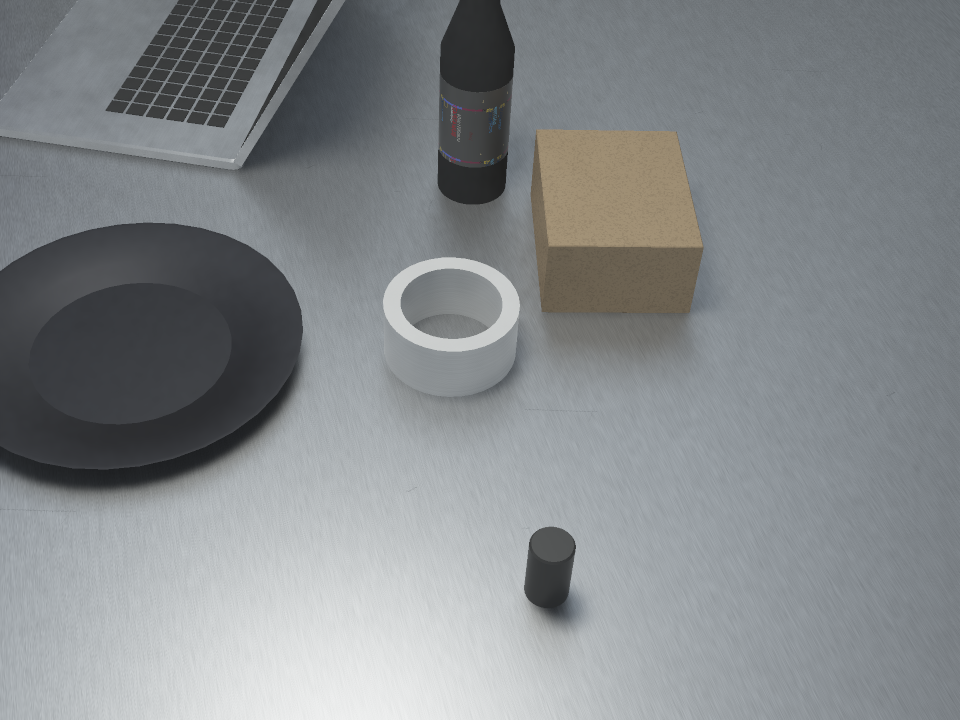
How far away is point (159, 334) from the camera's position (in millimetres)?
982

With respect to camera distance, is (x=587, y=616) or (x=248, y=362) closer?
(x=587, y=616)

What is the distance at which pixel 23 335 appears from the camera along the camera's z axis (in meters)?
0.971

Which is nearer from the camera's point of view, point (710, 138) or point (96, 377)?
point (96, 377)

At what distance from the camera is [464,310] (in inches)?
39.81

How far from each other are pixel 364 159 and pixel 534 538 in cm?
47.1

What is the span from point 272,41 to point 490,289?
432 millimetres

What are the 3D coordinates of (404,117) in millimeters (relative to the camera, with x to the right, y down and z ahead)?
(-70, -226, 1197)

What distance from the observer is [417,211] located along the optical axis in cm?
110.2

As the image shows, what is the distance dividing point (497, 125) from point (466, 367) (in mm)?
236

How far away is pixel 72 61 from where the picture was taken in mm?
1217

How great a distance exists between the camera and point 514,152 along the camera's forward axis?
116.6 cm

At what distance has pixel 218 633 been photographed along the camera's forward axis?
807 millimetres

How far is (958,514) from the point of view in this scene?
897 millimetres

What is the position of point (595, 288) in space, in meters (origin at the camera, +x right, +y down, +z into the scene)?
(0.090, -0.056, 1.004)

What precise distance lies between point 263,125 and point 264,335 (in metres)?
0.214

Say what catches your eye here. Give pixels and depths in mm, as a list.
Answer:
- box (613, 222): 993 mm
- plate (139, 344): 973 mm

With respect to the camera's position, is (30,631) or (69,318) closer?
(30,631)
